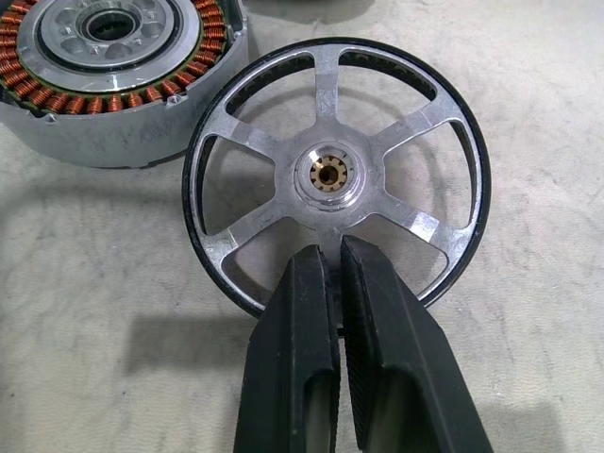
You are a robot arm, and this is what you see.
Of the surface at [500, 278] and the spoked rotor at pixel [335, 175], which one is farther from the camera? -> The surface at [500, 278] is further away.
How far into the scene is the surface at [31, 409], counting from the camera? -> Approximately 10.1 cm.
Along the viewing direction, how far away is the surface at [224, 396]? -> About 10.4 cm from the camera.
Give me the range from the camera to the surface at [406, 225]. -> Approximately 10.1 cm.
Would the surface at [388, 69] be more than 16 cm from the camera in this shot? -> No.
